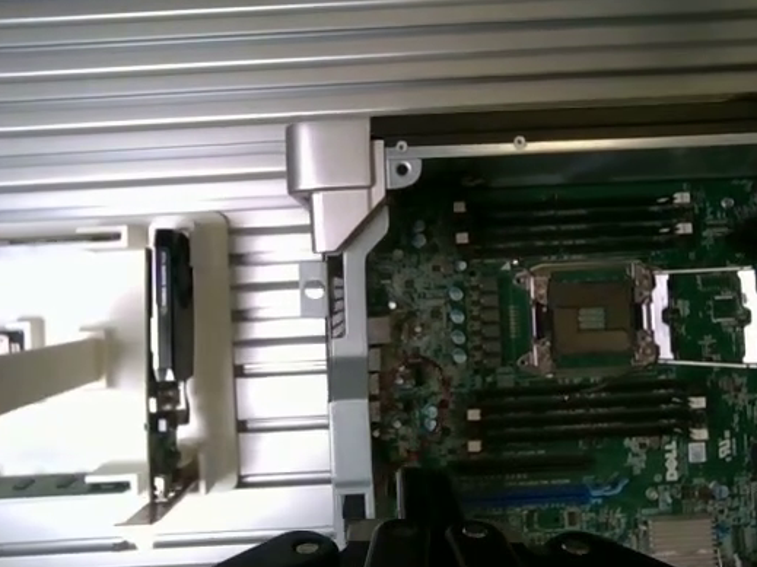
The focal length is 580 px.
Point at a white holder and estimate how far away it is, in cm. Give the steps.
Location: (210, 395)
Endpoints: (67, 222), (79, 472)
Apparent size = √((79 − 67)² + (472 − 222)²) = 250 px
Physical size ≈ 17.7 cm
Distance from the camera = focal length × physical size / apparent size = 580 × 17.7 / 250 = 41.1 cm
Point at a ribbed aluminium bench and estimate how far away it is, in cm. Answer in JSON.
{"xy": [123, 59], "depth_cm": 41.7}
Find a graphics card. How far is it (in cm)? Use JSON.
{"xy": [168, 328], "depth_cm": 33.4}
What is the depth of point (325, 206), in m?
0.245
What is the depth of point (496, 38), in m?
0.417
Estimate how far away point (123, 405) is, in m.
0.401
